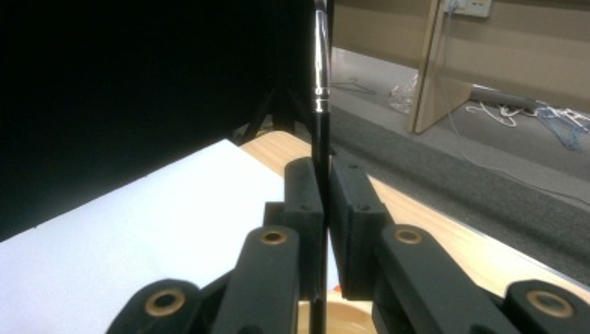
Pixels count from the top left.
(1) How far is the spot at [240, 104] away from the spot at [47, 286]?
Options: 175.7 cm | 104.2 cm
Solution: 104.2 cm
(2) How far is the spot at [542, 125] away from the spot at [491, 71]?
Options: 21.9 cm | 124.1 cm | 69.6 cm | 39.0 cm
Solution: 69.6 cm
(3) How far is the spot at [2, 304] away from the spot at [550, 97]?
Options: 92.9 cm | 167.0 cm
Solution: 167.0 cm
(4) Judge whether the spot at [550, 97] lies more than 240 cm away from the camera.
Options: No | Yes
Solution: No
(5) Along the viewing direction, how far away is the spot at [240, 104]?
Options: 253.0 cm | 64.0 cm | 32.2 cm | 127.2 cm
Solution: 127.2 cm
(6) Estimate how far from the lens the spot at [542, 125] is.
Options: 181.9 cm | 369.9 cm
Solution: 181.9 cm
